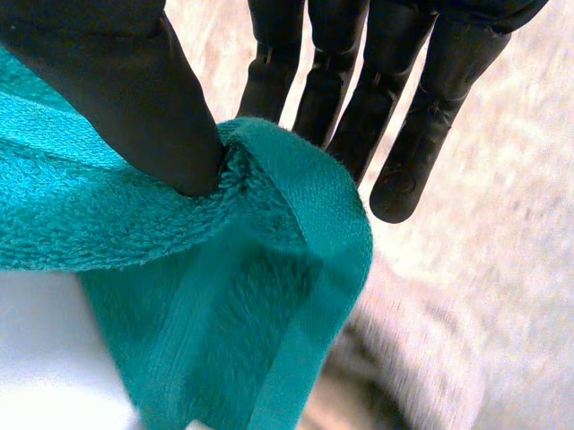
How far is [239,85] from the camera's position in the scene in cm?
67.4

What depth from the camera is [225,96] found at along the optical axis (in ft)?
2.26

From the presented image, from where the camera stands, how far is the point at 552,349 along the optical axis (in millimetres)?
604

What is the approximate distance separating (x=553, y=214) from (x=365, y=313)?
50.7cm

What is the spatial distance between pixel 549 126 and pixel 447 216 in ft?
0.64

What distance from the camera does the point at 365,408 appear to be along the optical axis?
0.27 metres

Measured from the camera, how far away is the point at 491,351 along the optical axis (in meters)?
0.65

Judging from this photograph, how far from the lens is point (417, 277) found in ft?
2.15

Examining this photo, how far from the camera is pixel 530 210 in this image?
21.83 inches

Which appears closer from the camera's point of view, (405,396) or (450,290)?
(405,396)

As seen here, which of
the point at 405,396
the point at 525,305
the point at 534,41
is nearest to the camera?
the point at 405,396

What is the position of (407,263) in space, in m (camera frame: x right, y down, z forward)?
(0.229, 0.096, 0.655)

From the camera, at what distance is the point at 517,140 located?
21.01 inches

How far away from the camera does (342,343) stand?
0.722ft

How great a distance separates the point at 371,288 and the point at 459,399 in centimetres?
9.0

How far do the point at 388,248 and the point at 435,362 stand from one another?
0.45m

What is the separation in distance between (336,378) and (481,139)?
456mm

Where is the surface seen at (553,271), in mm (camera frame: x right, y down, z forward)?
(438, 97, 568)

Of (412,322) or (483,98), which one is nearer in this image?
(412,322)

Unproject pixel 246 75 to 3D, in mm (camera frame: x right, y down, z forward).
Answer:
(-71, -257, 663)

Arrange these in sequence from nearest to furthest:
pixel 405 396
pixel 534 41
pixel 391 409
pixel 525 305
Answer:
pixel 405 396, pixel 391 409, pixel 534 41, pixel 525 305

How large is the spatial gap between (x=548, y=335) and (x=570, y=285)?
101 mm
